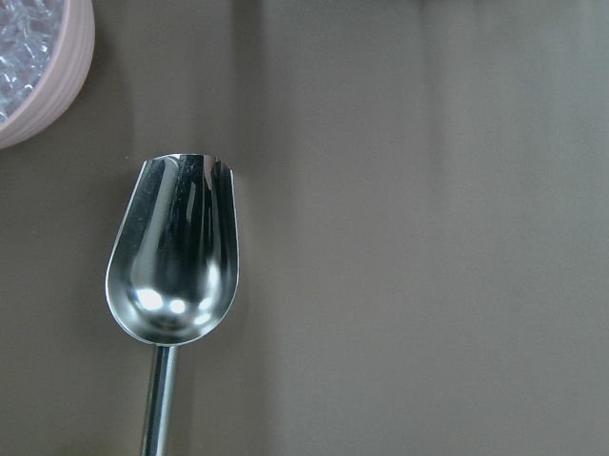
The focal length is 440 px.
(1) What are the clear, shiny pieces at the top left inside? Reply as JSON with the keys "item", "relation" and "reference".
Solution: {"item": "clear pieces", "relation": "in", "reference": "pink round container"}
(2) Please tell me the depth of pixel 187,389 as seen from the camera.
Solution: approximately 368 mm
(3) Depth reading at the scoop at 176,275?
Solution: approximately 331 mm
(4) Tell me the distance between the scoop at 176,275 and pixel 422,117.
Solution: approximately 230 mm
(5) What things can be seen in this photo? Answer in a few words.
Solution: A metal scoop, a pink container, clear pieces, a grey surface
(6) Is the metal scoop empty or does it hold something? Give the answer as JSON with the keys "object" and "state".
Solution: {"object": "metal scoop", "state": "empty"}
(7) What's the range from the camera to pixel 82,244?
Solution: approximately 368 mm
